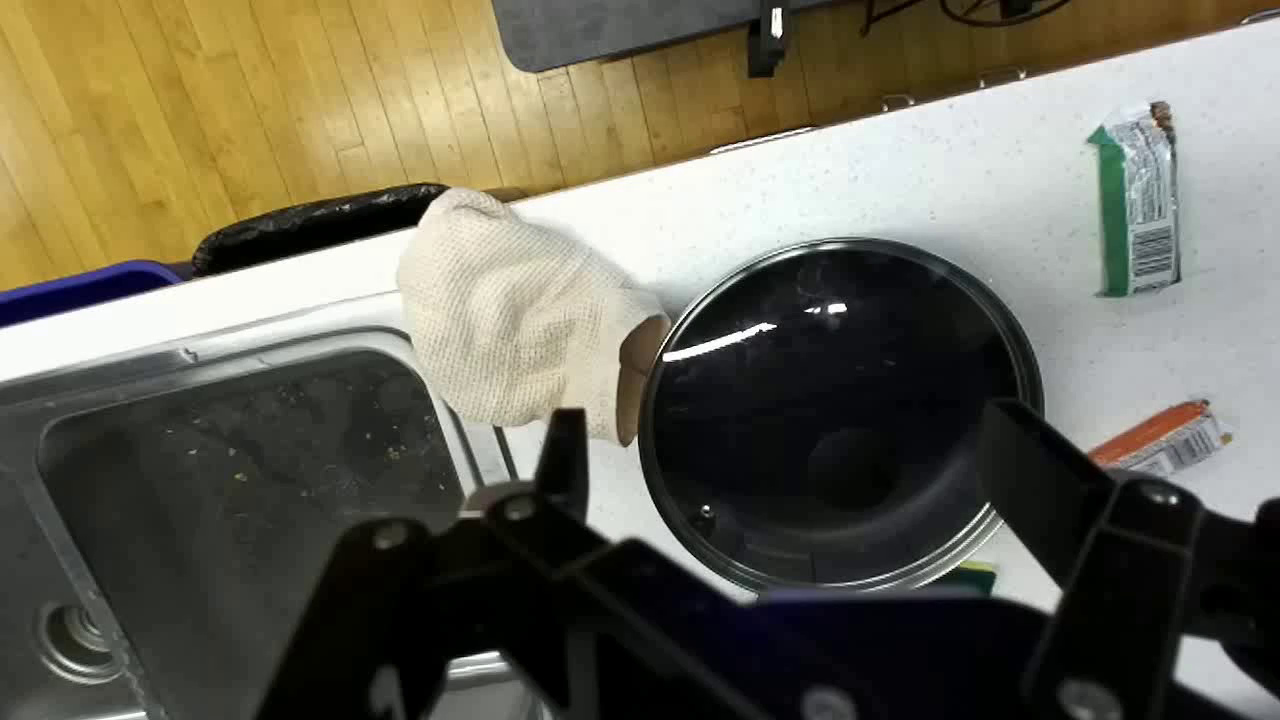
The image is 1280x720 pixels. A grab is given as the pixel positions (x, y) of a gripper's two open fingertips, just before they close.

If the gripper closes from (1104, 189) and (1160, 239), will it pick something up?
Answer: No

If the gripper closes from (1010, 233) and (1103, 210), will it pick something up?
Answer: No

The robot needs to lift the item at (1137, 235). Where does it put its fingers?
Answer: [[1086, 224], [1181, 203]]

